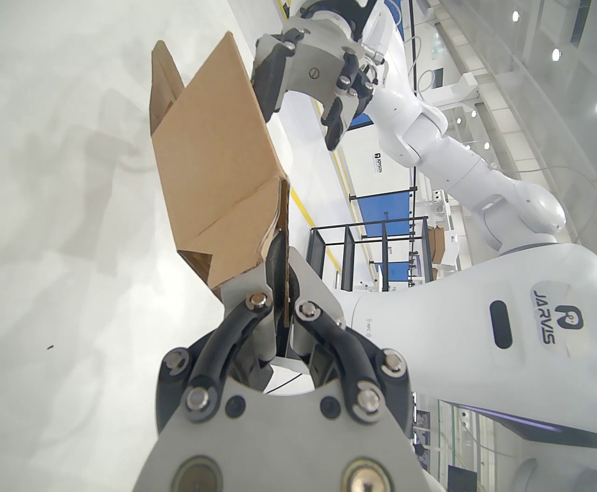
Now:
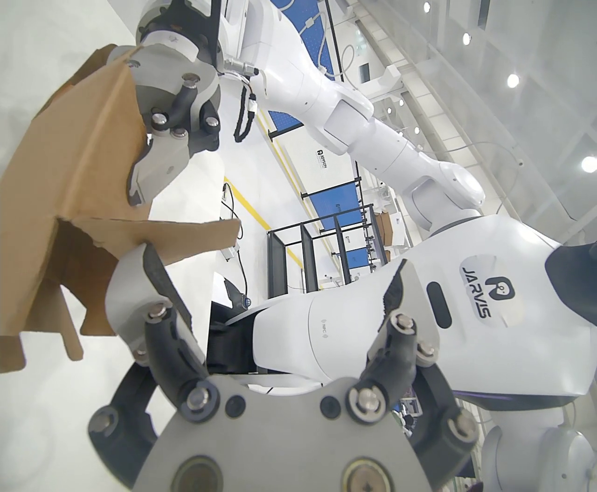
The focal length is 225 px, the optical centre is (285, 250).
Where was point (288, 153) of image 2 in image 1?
[343, 152]
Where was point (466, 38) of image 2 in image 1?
[556, 54]
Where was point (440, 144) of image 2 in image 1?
[511, 163]
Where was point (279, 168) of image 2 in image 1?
[331, 167]
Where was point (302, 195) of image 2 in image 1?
[350, 197]
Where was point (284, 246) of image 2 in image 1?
[325, 245]
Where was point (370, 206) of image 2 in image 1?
[424, 218]
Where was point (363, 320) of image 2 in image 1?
[411, 327]
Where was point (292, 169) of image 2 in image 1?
[344, 170]
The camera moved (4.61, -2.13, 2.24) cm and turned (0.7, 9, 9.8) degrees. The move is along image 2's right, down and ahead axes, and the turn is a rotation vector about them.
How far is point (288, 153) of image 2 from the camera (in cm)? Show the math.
Match in image 1: (343, 152)
Lens distortion: small
Corrected for the turn = (343, 152) rotated by (-0.7, -9, -9.8) degrees = (290, 152)
Parallax in x = 290 - 288 = 2 px, too small to triangulate
Depth: about 358.8 cm
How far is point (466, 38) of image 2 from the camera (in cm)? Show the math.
Match in image 1: (556, 54)
Lens distortion: too large to triangulate
Depth: about 332.2 cm
